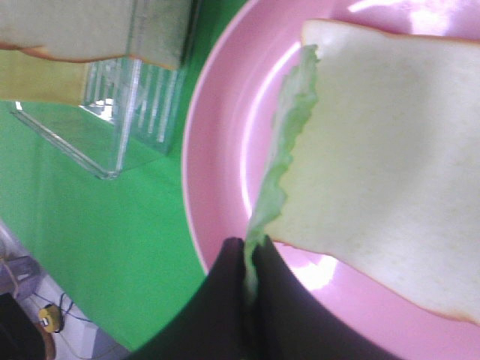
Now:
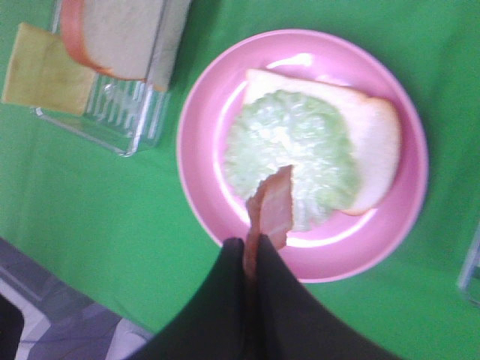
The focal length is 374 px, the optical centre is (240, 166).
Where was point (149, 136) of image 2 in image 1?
[158, 137]
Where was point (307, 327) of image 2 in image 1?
on the gripper
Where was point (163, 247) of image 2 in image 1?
[184, 295]
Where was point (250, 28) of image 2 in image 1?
out of view
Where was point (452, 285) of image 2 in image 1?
out of view
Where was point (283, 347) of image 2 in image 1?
on the gripper
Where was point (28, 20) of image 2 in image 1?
out of view
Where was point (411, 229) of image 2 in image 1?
out of view
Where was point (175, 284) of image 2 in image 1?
hidden
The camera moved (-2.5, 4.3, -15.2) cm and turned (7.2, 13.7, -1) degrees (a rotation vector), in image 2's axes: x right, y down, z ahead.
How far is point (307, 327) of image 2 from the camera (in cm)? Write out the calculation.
Same point in image 1: it moves with the camera, so can't triangulate
Estimated depth ≈ 7.0 cm
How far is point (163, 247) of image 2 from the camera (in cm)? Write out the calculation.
Same point in image 1: (184, 295)
Lens distortion: small
With the camera's turn undone = (184, 295) rotated by (-7.2, -13.7, 1) degrees = (78, 360)
Disparity in y = 360 - 247 = 113 px
Pixels from centre = 360 - 166 = 194 px
Depth = (focal length · move down - pixels from centre · move ahead) / disparity = (374 · 4.3 - 194 · (-15.2)) / 113 = (1608.2 - (-2948.8)) / 113 = 4557 / 113 = 40.3 cm
